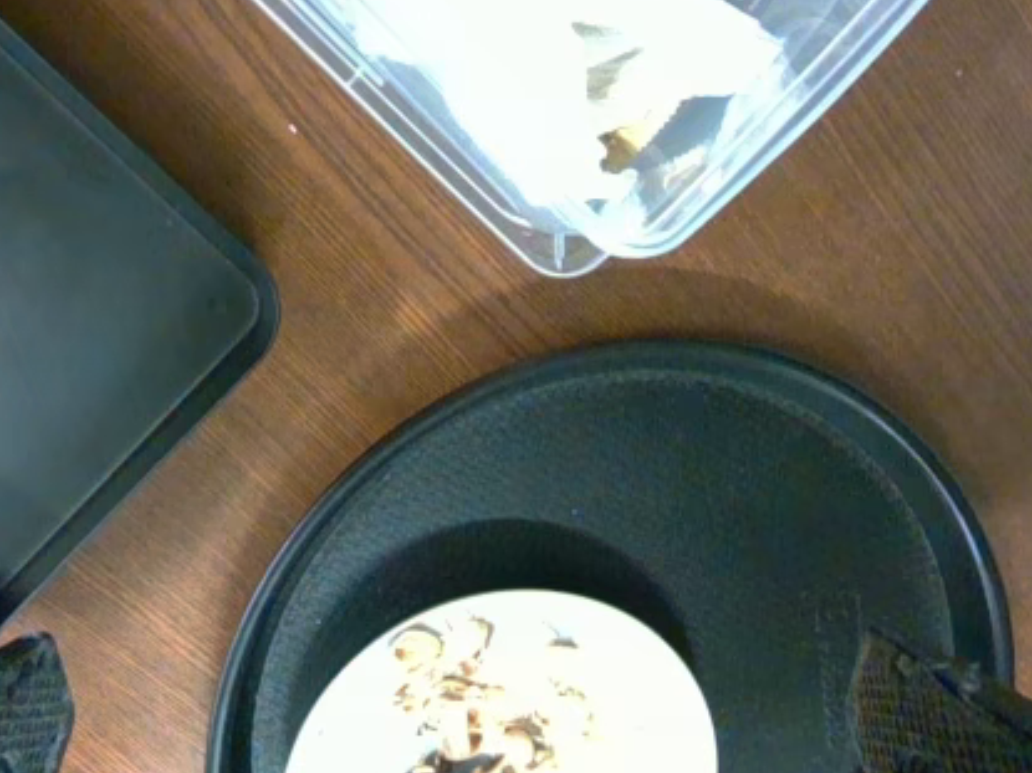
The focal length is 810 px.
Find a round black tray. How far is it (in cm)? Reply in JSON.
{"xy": [672, 478], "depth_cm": 34.9}
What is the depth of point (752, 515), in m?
0.358
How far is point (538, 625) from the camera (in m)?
0.339
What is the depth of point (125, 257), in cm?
29.8
